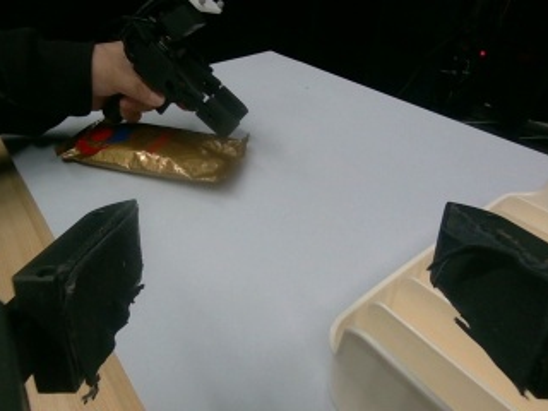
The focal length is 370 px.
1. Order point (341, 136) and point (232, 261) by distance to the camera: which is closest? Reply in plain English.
It looks like point (232, 261) is nearer.
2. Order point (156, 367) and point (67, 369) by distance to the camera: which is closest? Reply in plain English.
It looks like point (67, 369) is nearer.
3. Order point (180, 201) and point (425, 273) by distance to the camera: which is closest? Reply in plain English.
It looks like point (425, 273) is nearer.
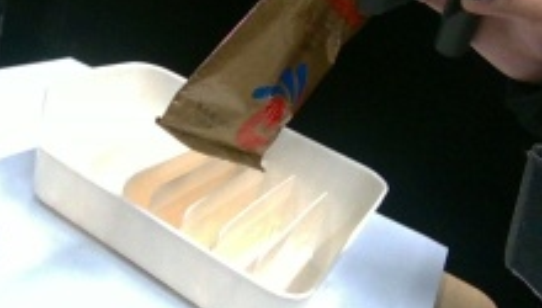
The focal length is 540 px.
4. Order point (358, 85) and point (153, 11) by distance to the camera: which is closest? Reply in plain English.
It looks like point (358, 85) is nearer.
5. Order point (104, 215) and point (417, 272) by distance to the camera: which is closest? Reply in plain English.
It looks like point (104, 215) is nearer.
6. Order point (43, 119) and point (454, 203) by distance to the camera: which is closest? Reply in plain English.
It looks like point (43, 119) is nearer.
